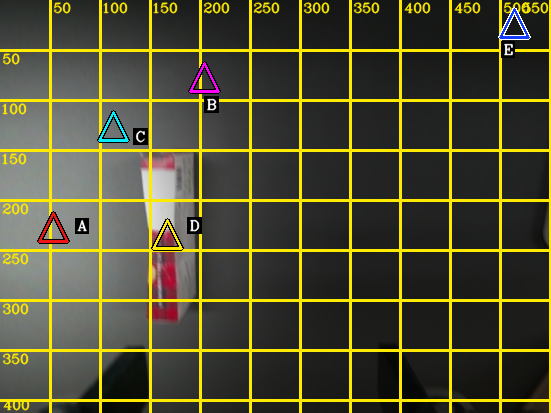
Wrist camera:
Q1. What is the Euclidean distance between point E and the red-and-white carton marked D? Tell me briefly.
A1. I'd say 49.5 centimeters.

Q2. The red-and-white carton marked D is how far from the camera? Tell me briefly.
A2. Its depth is about 44.7 centimeters.

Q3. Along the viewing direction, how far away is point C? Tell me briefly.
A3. Its depth is about 52.4 centimeters.

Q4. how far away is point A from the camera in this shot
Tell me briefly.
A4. Roughly 54.8 centimeters.

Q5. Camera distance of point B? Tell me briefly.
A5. Approximately 51.3 centimeters.

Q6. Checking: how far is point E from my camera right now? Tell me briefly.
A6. 49.0 centimeters or so.

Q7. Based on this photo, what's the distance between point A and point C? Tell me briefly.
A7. The distance is about 16.4 centimeters.

